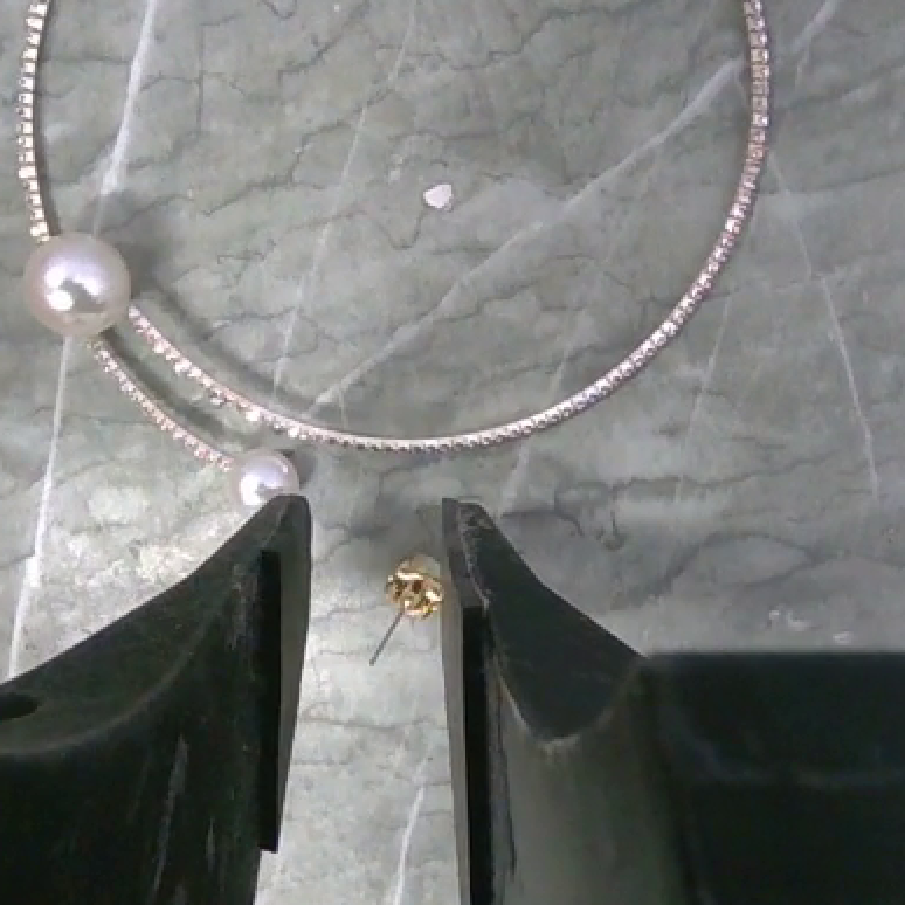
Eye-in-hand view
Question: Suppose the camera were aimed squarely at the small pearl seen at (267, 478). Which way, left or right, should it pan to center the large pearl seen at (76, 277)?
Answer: Left

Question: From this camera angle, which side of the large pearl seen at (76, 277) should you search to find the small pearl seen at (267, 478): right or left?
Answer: Right

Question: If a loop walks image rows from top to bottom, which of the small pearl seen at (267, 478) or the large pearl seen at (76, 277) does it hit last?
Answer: The small pearl

